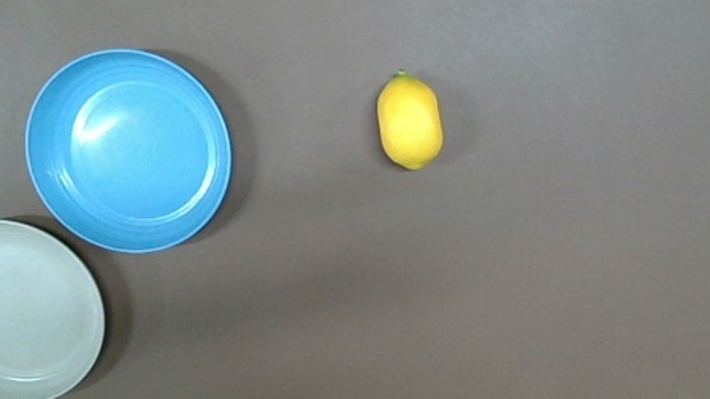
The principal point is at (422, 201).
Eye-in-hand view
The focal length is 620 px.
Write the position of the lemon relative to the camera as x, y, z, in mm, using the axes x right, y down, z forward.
(-14, -89, 557)
